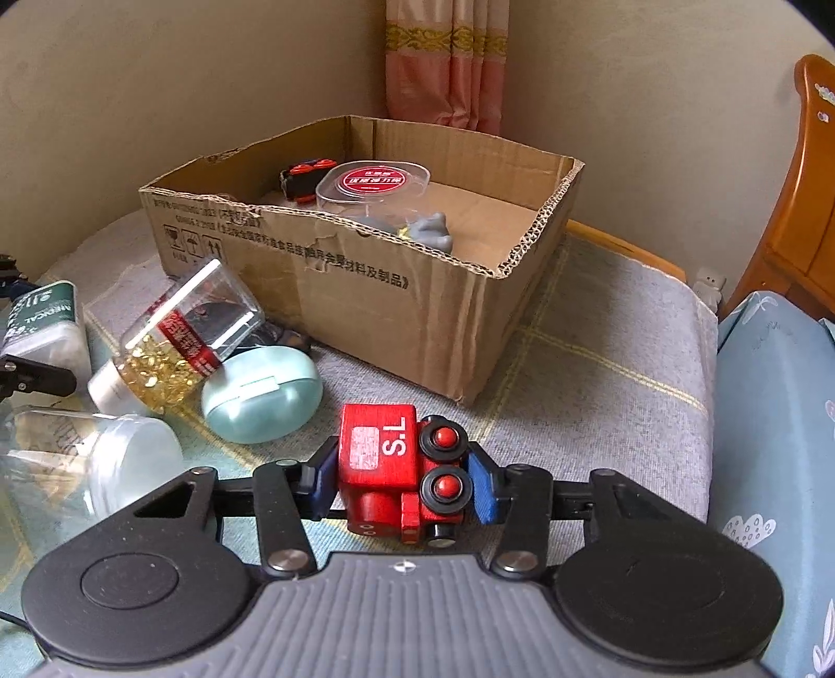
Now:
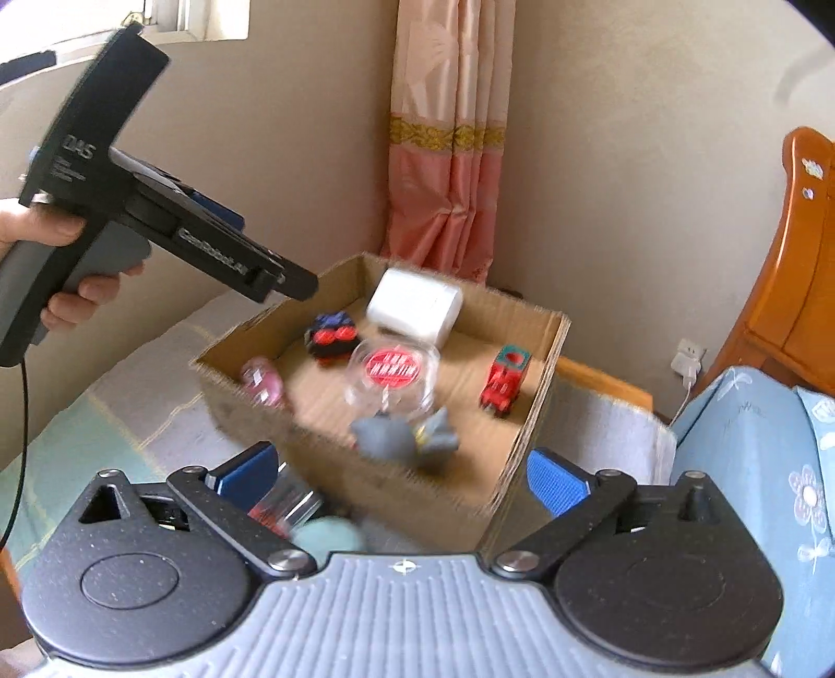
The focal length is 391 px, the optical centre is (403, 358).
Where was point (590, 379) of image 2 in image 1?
[614, 244]
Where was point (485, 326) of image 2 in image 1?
[487, 174]
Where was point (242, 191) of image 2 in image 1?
[228, 84]
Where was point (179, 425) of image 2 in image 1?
[129, 281]
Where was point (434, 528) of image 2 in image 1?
[420, 335]
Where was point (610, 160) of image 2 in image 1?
[618, 77]
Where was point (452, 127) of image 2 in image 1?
[450, 29]
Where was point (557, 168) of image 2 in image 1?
[563, 84]
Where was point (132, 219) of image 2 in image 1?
moved
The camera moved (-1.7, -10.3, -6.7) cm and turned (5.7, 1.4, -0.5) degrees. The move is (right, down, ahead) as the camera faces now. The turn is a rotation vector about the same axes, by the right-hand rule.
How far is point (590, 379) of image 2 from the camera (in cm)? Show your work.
Match in image 1: (614, 244)
Lens distortion: too large to triangulate
Depth by eye ≈ 41.4 cm
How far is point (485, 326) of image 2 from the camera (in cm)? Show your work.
Match in image 1: (487, 174)
Lens distortion: too large to triangulate
Depth by eye ≈ 42.5 cm
